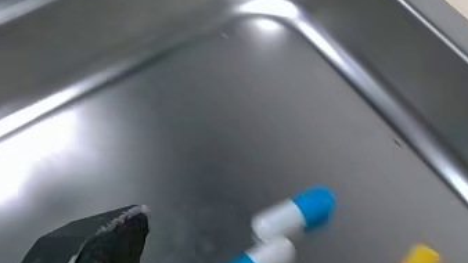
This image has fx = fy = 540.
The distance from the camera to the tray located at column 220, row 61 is 18 centimetres.
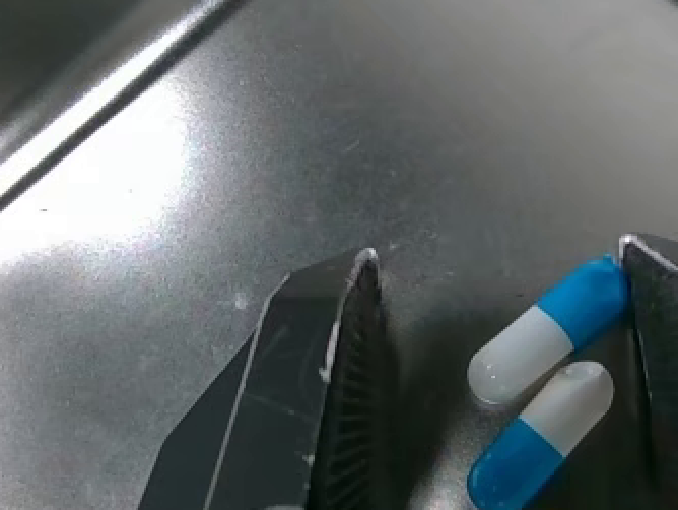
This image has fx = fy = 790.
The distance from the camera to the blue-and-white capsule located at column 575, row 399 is 10 centimetres.
